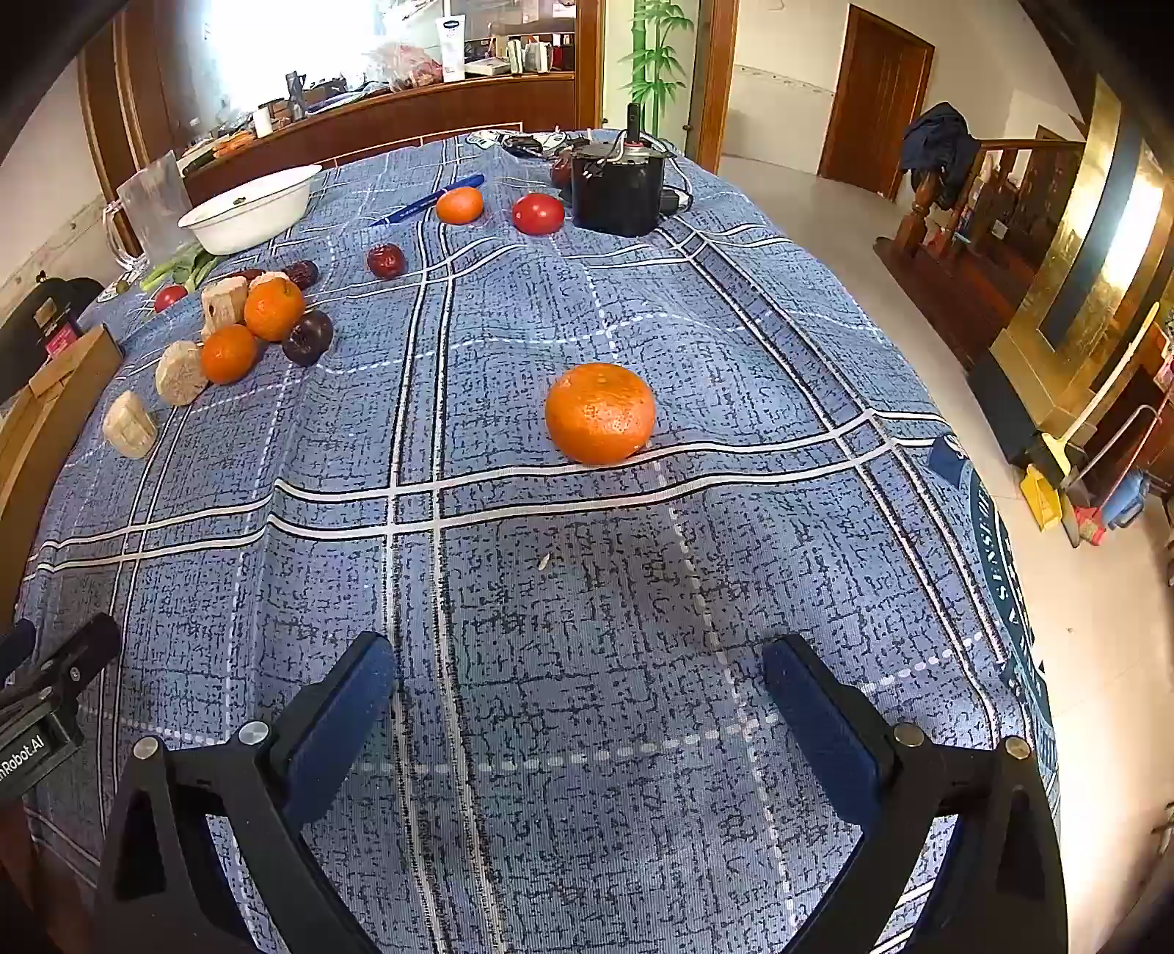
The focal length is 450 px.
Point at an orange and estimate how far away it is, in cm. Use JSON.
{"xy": [601, 412], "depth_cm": 12.8}
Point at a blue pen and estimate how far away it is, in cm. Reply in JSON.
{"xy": [413, 210], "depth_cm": 27.8}
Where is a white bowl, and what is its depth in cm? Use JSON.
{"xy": [258, 210], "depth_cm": 24.5}
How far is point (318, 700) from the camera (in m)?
0.074
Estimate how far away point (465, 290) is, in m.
0.208
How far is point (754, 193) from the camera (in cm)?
240.0
